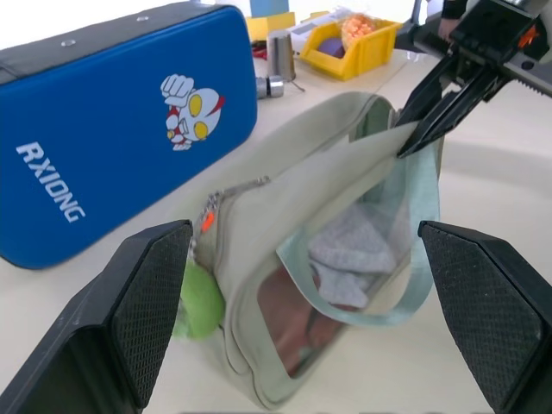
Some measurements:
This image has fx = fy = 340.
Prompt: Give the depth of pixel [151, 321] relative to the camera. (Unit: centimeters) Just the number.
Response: 7.2

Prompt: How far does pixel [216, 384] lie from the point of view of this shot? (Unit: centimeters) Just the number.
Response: 25.7

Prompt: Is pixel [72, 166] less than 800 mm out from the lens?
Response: yes

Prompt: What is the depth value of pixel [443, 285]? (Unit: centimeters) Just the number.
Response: 9.0

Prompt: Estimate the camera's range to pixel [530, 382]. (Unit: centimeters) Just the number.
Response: 6.0

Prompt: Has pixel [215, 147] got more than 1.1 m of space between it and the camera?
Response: no

